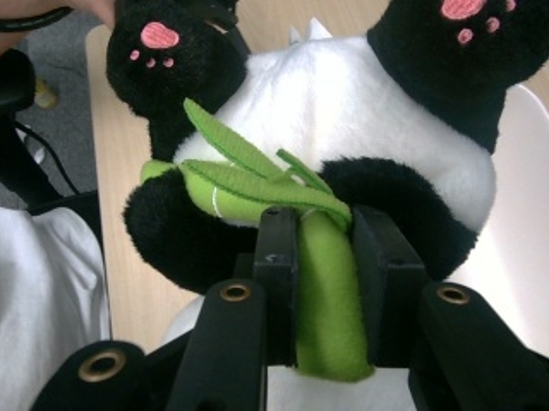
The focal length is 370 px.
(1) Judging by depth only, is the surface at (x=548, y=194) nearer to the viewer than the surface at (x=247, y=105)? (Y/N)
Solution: N
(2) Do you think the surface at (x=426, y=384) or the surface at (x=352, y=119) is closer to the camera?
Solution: surface at (x=426, y=384)
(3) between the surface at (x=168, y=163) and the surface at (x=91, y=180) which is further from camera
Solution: surface at (x=91, y=180)
